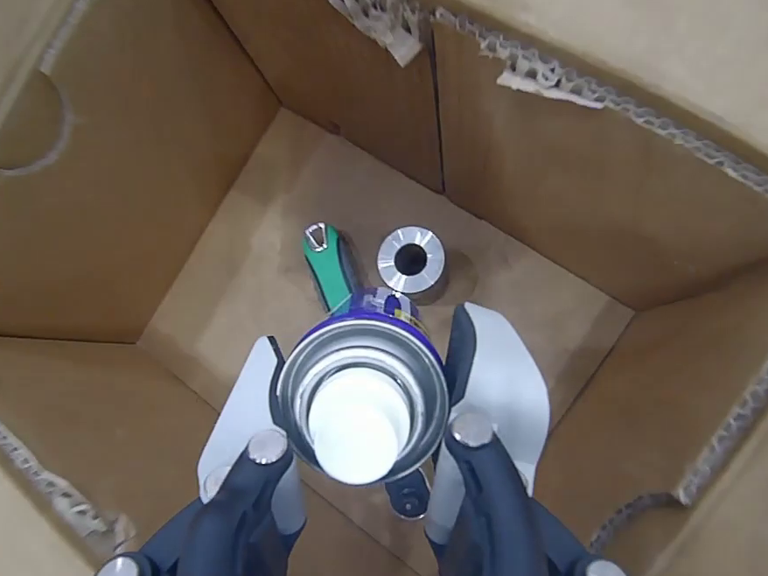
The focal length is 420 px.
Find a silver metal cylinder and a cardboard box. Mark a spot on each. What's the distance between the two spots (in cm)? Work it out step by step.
Silver metal cylinder: at (412, 254), depth ≈ 24.5 cm
Cardboard box: at (657, 100), depth ≈ 11.5 cm
Offset in the image plane ≈ 6.6 cm
Depth offset = 24.5 - 11.5 = 13.0 cm
Total distance = sqrt(offset in the image plane^2 + depth offset^2) = sqrt(6.6^2 + 13.0^2) = 14.6 cm
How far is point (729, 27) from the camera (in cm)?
10.6
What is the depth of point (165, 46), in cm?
21.5
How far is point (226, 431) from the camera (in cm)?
9.8
